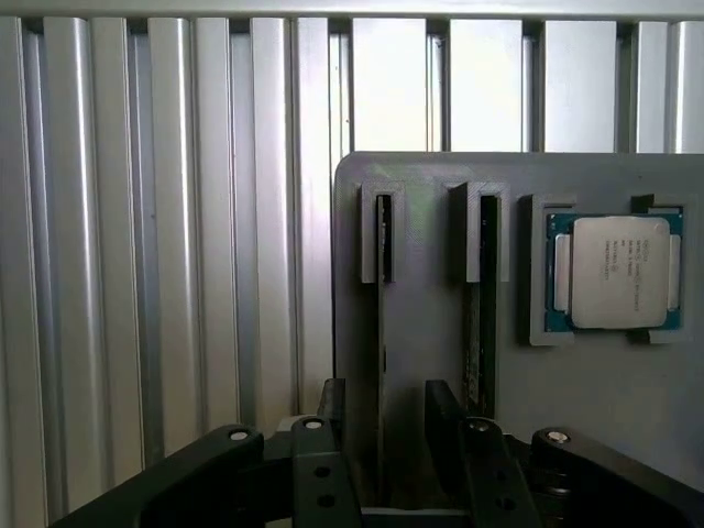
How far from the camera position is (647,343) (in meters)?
0.18

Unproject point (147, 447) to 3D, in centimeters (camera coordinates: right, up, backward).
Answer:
(-8.6, -7.5, -18.1)

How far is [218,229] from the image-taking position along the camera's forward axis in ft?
0.58

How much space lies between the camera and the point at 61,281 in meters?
0.18

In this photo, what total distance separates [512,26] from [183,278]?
0.563ft

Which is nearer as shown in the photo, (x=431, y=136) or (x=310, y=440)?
(x=310, y=440)

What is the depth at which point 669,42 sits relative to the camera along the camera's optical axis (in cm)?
18.2

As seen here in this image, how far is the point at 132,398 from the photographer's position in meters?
0.18

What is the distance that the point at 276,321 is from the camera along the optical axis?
0.18m

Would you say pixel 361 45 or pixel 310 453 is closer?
pixel 310 453

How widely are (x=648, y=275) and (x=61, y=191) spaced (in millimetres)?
233

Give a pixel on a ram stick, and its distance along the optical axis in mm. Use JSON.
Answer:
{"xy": [383, 275], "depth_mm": 153}

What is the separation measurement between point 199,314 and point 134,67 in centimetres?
10.5

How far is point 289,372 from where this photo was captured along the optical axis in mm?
182

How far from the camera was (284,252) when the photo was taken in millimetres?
180

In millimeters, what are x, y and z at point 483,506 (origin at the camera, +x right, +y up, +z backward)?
(23, -41, -73)

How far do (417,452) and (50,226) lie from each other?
177 millimetres

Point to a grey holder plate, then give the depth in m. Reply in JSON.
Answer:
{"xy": [429, 176], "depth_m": 0.170}

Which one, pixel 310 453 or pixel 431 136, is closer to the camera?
pixel 310 453

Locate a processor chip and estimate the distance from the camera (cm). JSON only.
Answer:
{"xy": [609, 272], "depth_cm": 16.0}
